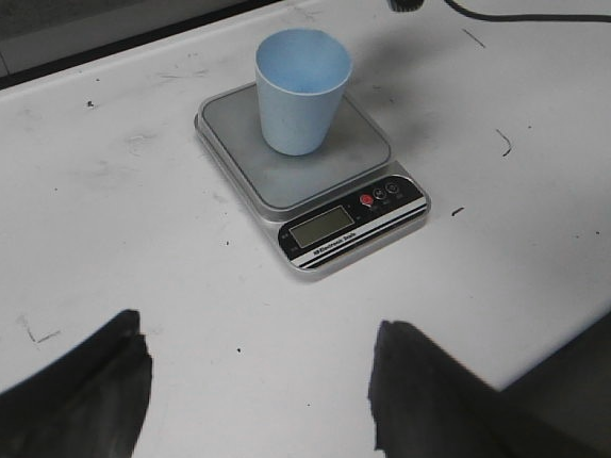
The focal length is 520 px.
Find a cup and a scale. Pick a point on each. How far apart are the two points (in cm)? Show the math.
Cup: at (304, 66), depth ≈ 43.3 cm
Scale: at (328, 207), depth ≈ 45.0 cm
Gap across the image ≈ 11.7 cm
Depth gap = 45.0 − 43.3 = 1.7 cm
Distance = √(gap across the image² + depth gap²) = √(11.7² + 1.7²) = 11.8 cm
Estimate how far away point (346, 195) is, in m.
0.458
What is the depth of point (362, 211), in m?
0.451
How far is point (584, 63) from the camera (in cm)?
61.3
